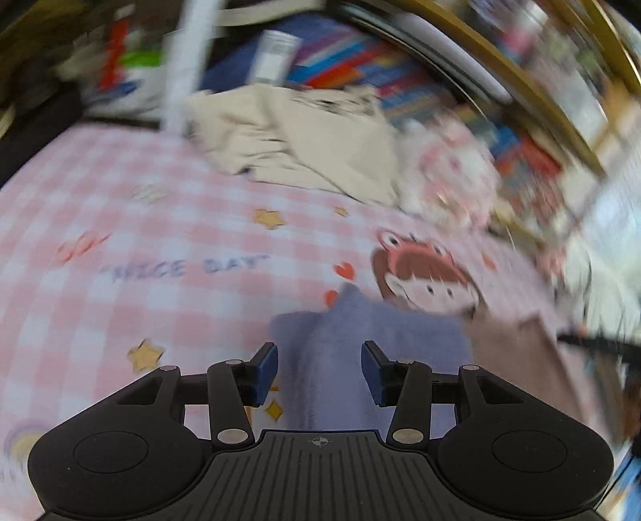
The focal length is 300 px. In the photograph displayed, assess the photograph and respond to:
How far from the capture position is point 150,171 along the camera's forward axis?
0.302 meters

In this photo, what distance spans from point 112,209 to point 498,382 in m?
0.330

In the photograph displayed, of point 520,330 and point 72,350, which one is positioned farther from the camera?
point 520,330

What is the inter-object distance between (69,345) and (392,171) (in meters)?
0.453

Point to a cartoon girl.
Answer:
[425,277]

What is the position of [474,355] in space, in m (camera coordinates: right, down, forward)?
(0.135, 0.070, 0.233)

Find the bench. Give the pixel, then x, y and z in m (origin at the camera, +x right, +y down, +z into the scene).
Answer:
[120,249], at (-0.177, -0.024, 0.220)

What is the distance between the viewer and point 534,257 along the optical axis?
2.073 ft

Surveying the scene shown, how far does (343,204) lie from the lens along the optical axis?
0.406 metres

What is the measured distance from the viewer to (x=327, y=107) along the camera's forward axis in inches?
16.34

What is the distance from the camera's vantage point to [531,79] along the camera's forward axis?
1.121 feet

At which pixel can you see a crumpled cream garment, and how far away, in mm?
(305, 144), 388 mm

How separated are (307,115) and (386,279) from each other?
25.8 centimetres

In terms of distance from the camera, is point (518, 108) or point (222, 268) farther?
point (518, 108)

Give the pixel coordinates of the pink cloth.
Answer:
(517,357)

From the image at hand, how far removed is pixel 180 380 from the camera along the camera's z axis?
0.086 m

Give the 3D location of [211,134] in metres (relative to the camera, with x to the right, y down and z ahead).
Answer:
(-0.144, -0.186, 0.343)

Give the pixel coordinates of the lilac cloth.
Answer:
[361, 341]

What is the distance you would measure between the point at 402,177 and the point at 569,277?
57.3 centimetres

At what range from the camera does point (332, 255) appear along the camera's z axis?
323 millimetres

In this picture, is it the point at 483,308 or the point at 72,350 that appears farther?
the point at 483,308

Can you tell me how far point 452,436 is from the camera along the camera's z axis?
57mm
